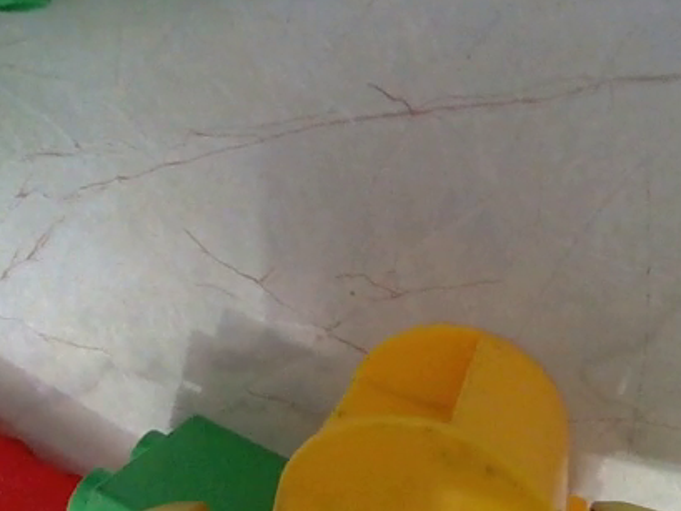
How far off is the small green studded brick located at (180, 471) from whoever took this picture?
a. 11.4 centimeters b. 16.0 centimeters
a.
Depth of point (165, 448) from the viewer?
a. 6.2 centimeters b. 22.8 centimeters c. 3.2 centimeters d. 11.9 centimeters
d.
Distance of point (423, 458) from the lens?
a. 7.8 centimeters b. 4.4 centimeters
a.
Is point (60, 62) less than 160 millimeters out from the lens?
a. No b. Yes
b.
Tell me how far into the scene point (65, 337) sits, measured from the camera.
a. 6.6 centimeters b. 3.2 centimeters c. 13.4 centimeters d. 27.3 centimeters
c.
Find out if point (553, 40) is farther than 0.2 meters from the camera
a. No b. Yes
a.
